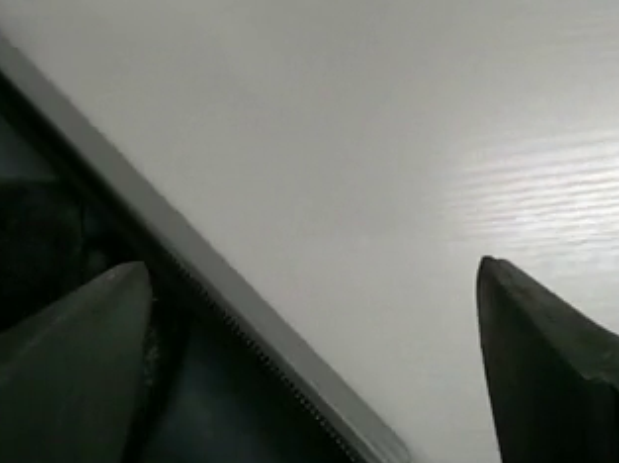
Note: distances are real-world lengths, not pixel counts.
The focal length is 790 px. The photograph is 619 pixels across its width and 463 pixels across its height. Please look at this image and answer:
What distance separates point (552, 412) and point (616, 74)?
25.9 cm

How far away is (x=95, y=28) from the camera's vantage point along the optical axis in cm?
39.4

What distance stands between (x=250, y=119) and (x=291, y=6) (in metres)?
0.059

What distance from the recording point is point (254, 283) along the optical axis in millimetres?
347

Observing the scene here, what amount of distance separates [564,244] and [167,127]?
189 millimetres

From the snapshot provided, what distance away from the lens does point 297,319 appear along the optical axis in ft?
1.115

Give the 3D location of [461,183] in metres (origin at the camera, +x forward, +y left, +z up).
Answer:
(0.331, -0.065, 0.021)

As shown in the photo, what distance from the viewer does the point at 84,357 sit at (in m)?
0.116

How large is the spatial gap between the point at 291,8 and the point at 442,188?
0.376 ft

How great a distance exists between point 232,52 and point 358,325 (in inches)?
5.63

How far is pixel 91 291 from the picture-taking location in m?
0.130

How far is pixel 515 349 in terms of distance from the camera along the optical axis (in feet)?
0.392

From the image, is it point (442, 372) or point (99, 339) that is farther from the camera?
point (442, 372)

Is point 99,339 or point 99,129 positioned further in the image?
point 99,129

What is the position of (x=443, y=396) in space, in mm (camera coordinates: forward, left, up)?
(319, -54, -66)

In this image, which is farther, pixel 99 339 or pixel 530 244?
pixel 530 244

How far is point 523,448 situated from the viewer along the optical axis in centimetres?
11.7

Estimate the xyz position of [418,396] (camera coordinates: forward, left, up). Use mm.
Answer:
(321, -44, -67)

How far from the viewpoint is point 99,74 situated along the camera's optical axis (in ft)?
1.274

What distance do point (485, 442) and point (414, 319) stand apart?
0.182 ft

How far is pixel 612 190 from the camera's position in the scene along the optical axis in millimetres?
315
